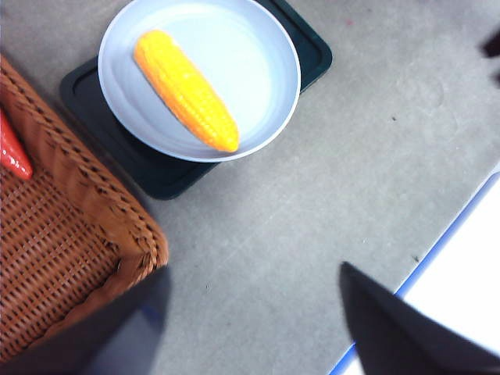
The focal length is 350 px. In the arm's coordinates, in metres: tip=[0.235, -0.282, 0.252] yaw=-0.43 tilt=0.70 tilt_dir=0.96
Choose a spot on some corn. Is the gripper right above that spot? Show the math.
Corn: at (174, 77)
Spot straight below the gripper: (220, 296)
Gap right in the picture: about -0.054 m
Gap up in the picture: about 0.199 m
Picture right, in the arm's axes = (cos(yaw), sin(yaw)) = (cos(-0.43), sin(-0.43)) = (0.909, -0.417)
Picture up, in the arm's axes = (-sin(yaw), cos(yaw)) = (0.417, 0.909)
Move = gap right * picture right + gap up * picture up = -0.054 * (0.909, -0.417) + 0.199 * (0.417, 0.909) = (0.034, 0.203) m
New position = tip + move = (0.235, -0.282) + (0.034, 0.203) = (0.269, -0.079) m
Length of the move = sqrt(0.034^2 + 0.203^2) = 0.206 m
Lined up (within 0.02 m)? 0.206 >= 0.02, so no
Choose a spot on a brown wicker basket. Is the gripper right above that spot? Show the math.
Brown wicker basket: at (80, 241)
Spot straight below the gripper: (220, 296)
Gap right in the picture: about -0.128 m
Gap up in the picture: about 0.046 m
Picture right, in the arm's axes = (cos(yaw), sin(yaw)) = (cos(-0.43), sin(-0.43)) = (0.909, -0.417)
Picture up, in the arm's axes = (-sin(yaw), cos(yaw)) = (0.417, 0.909)
Move = gap right * picture right + gap up * picture up = -0.128 * (0.909, -0.417) + 0.046 * (0.417, 0.909) = (-0.097, 0.095) m
New position = tip + move = (0.235, -0.282) + (-0.097, 0.095) = (0.138, -0.187) m
Length of the move = sqrt((-0.097)^2 + 0.095^2) = 0.136 m
Lined up (within 0.02 m)? 0.136 >= 0.02, so no
